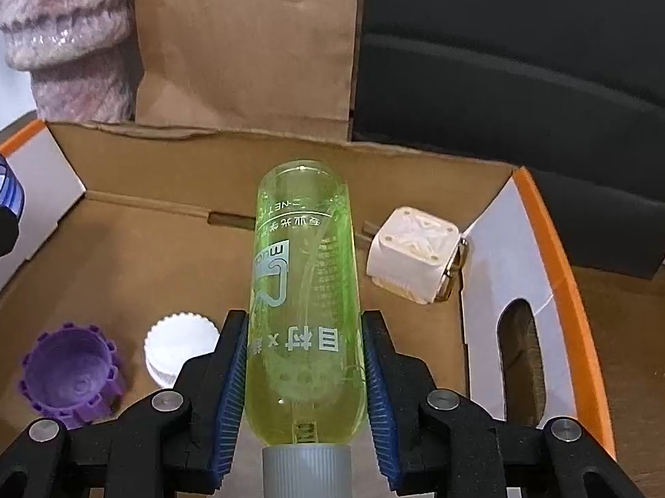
To wedge a folded napkin into the gap between the white ribbed cap at (181, 338) and the green bottle at (303, 295), which side of the green bottle at (303, 295) should it go against, from the camera's view: right or left?
=> left
For a viewer looking at a mirror reflection of this photo, which item sits on the left-hand side, the white ribbed cap at (181, 338) or the white plug?
=> the white plug
In the horizontal range covered by the purple toothed cap at (69, 373) and the white plug, is the white plug at the left or right end?
=> right
Using top-left origin pixel coordinates, which of the white plug or the white ribbed cap at (181, 338) has the maximum vertical coordinate?
=> the white ribbed cap
A mislabeled point sits on the purple toothed cap at (69, 373) although it was supposed to mark the green bottle at (303, 295). Is the mistake an offset to the left or right?
=> left
